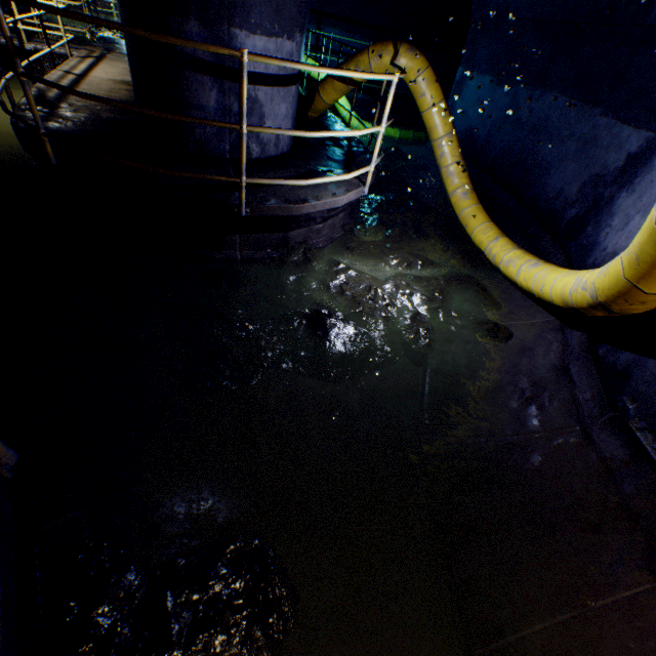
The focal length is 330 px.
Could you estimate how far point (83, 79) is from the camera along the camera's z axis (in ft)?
18.7

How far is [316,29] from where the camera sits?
10.2 metres

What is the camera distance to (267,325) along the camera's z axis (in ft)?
11.5

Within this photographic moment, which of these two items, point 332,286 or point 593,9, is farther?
point 593,9

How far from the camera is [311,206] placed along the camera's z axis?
377 centimetres

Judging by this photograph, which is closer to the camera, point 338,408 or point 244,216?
point 338,408

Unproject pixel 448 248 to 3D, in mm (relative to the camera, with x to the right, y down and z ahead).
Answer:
(1972, -1301, 5371)

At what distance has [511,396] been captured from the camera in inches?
125

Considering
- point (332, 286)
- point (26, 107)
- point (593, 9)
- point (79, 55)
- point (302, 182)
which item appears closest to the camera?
point (302, 182)

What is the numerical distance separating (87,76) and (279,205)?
5476 mm

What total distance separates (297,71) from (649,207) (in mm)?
4448

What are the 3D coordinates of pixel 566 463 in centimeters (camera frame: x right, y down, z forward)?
(188, 107, 259)

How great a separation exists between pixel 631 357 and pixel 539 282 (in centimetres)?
128

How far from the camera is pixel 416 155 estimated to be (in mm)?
8992

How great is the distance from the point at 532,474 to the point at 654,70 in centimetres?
511

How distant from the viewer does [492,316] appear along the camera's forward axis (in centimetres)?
423

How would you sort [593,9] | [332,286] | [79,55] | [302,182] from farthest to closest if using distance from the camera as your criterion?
[79,55] > [593,9] > [332,286] > [302,182]

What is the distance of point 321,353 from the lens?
326cm

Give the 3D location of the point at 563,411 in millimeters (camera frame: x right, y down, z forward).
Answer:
(2080, 739, 2900)

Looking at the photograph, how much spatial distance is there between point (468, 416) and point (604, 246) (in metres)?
2.93

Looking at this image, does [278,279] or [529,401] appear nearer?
[529,401]

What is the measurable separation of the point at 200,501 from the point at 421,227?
4998 millimetres

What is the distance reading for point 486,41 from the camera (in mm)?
7152
